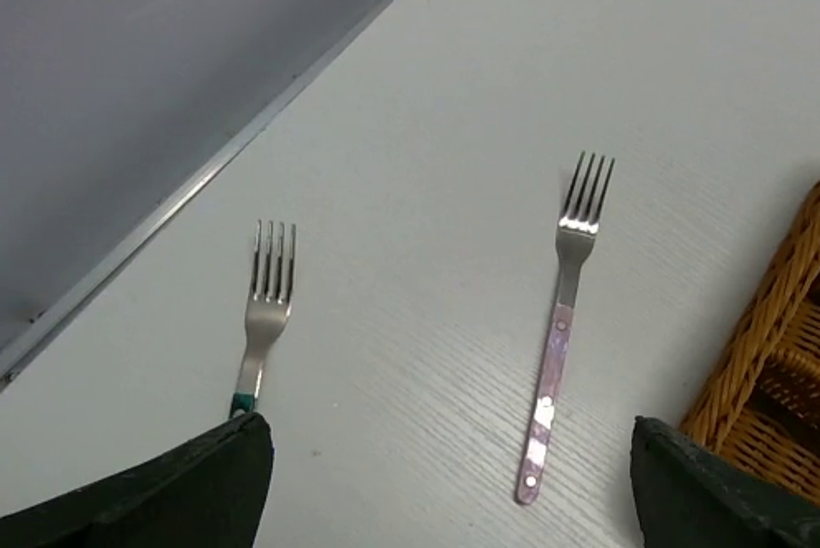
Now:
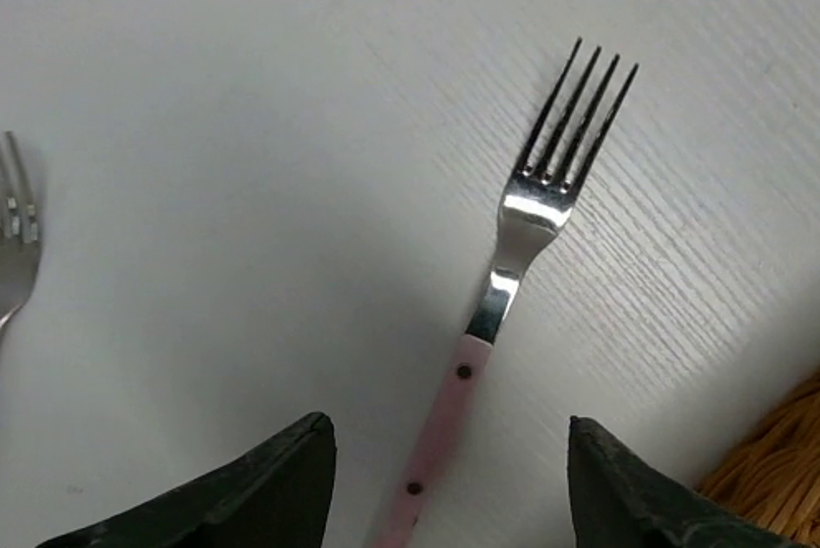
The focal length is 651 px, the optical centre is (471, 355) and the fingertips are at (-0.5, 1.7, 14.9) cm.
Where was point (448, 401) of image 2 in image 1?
[555, 344]
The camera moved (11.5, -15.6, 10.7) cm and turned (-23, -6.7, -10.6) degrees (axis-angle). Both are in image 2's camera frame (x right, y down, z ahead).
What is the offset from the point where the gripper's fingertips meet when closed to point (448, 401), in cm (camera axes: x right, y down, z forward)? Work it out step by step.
Same point in image 1: (555, 344)
Lens distortion: small
With the camera's turn undone = (555, 344) rotated by (23, 6.7, 10.6) degrees = (673, 89)
Parallax in y = 89 - 401 = -312 px
Pixels from centre = 89 - 355 = -266 px
Depth = (focal length × move down - pixels from centre × move ahead) / parallax = (651 × (-15.6) - (-266) × 10.7) / (-312) = (-10155.6 - (-2846.2)) / (-312) = -7309.4 / (-312) = 23.4 cm
Right of the camera = (x - centre x) × depth / focal length = (448 - 471) × 23.4 / 651 = -0.8 cm
Down from the camera = (y - centre y) × depth / focal length = (401 - 355) × 23.4 / 651 = 1.7 cm
Offset = (right, down, depth) - fingertips = (-0.8, 1.7, 23.4) - (-0.5, 1.7, 14.9) = (-0.3, 0.0, 8.5) cm
Between the fingers? no
